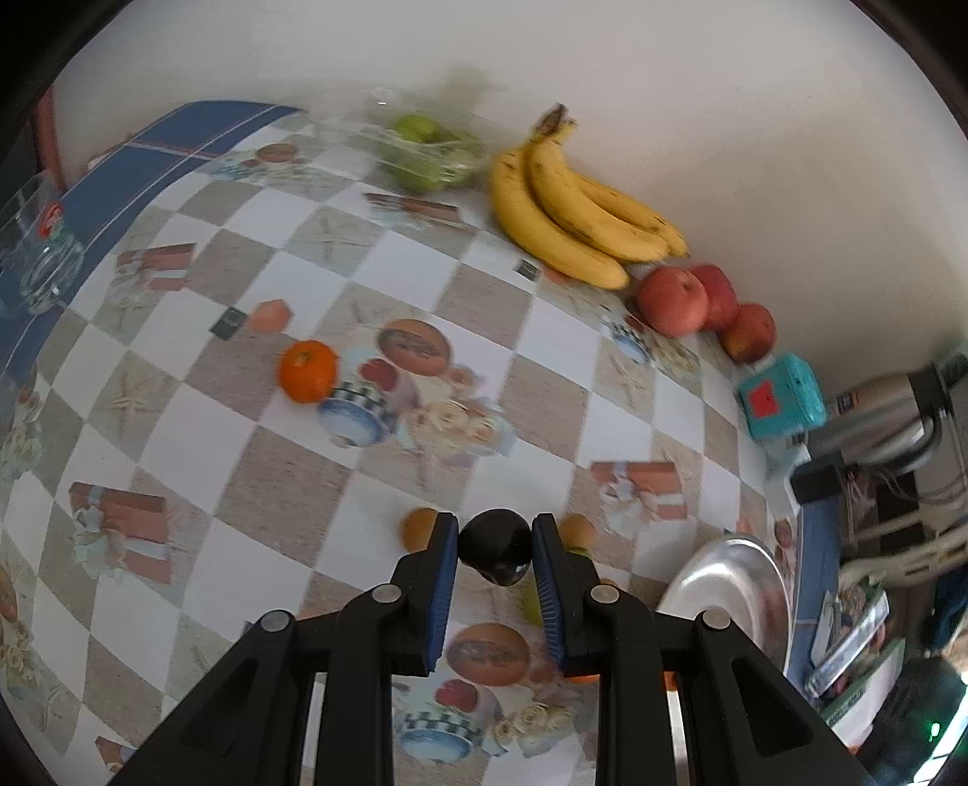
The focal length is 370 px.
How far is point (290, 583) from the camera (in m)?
0.17
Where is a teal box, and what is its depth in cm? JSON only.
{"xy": [781, 396], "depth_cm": 31.0}
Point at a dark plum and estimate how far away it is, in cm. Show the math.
Location: (495, 548)
Edge pixels: (478, 572), (519, 515)
Size in pixels = √((519 − 478)² + (572 − 515)²) = 70 px
Physical size ≈ 2.4 cm
Distance from the camera = focal length × physical size ÷ size in pixels = 370 × 2.4 ÷ 70 = 12.7 cm
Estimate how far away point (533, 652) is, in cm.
19.8
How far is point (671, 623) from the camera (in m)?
0.07
